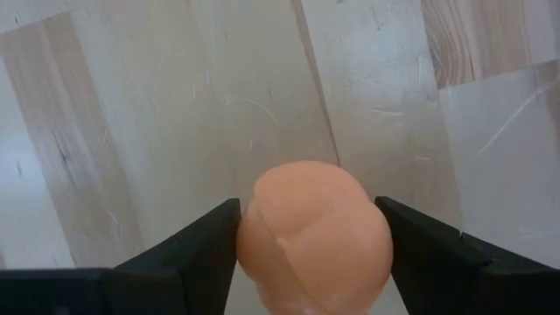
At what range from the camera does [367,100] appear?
0.114 metres

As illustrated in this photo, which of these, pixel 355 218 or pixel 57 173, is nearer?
pixel 355 218

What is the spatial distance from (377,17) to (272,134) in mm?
61

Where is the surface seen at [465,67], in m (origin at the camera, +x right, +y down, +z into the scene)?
(0.071, -0.036, 0.109)

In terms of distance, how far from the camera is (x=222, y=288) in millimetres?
84

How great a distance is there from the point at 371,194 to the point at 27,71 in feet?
0.526

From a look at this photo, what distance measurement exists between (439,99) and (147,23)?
0.123 meters

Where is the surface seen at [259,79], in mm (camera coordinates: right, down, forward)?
(-9, -33, 117)

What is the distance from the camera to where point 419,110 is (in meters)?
0.112

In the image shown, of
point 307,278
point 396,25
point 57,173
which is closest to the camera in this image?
point 307,278

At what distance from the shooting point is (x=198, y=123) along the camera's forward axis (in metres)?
0.121

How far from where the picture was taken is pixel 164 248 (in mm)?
67

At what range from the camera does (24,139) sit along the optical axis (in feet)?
0.425

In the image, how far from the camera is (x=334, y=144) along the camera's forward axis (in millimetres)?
117

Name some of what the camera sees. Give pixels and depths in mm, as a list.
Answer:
- peach-orange ball (312, 232): 79 mm

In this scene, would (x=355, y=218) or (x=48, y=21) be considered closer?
(x=355, y=218)

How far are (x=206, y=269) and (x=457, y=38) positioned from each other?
0.120m

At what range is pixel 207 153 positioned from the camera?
0.122 meters
